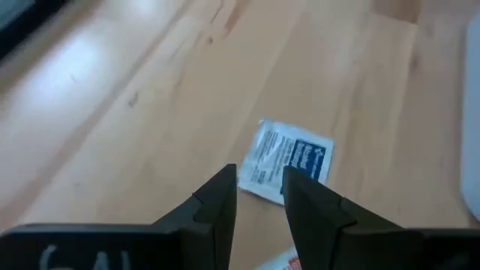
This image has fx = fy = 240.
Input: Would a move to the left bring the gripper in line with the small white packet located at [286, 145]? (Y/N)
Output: N
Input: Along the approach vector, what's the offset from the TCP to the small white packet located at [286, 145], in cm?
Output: 4.7 cm
